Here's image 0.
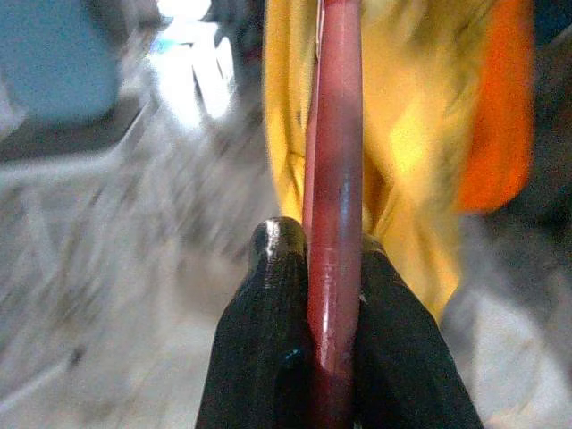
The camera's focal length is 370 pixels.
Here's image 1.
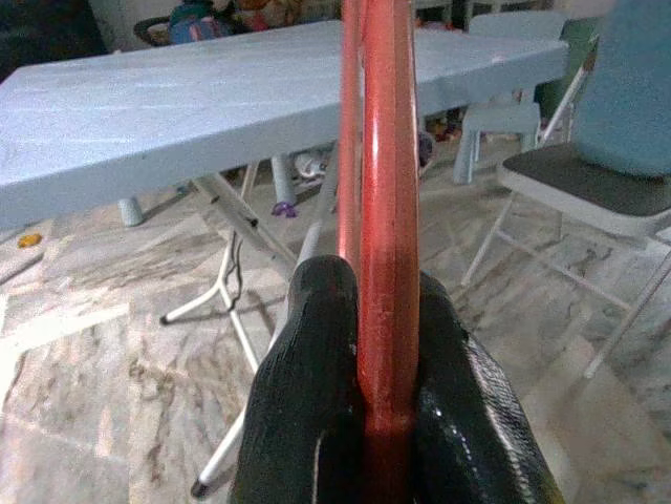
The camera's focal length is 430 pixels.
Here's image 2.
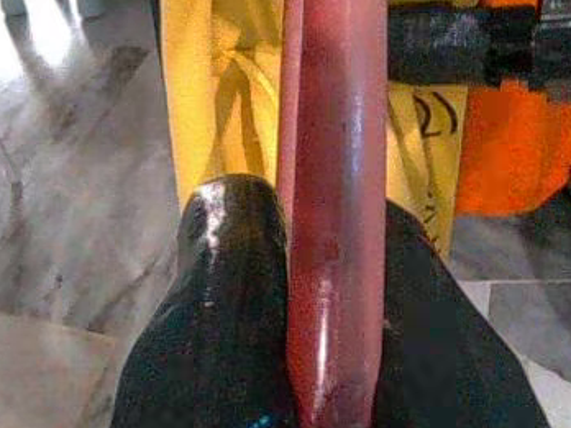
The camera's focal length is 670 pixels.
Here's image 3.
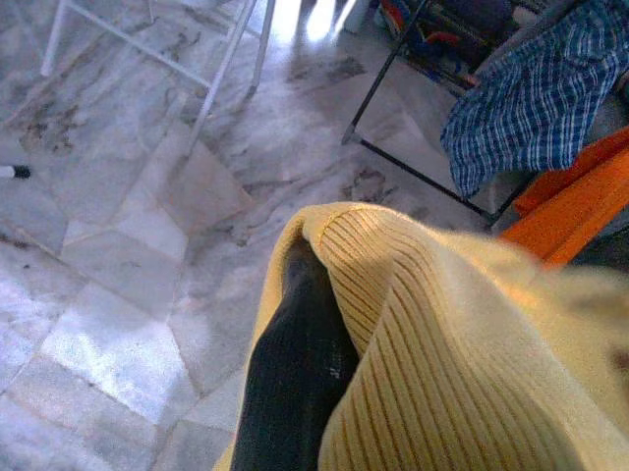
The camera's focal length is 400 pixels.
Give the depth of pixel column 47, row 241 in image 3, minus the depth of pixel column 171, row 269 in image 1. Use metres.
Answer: -0.657m
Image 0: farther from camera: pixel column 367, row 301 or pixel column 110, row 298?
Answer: pixel column 110, row 298
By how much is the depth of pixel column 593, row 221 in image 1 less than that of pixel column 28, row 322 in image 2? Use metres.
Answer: 0.215m
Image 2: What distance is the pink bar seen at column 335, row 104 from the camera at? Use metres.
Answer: 0.065m
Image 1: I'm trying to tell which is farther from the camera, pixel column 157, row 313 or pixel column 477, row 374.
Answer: pixel column 157, row 313
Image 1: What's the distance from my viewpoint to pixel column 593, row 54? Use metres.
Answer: 0.967m
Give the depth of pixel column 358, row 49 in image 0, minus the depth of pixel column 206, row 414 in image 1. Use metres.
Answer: -0.893m
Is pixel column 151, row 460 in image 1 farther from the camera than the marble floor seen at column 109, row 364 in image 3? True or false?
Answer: true
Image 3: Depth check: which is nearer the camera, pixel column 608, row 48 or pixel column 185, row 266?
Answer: pixel column 608, row 48
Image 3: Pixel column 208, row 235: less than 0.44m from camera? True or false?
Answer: false
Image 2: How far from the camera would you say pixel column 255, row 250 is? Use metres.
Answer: 0.075m
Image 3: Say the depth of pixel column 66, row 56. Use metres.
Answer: 1.028m
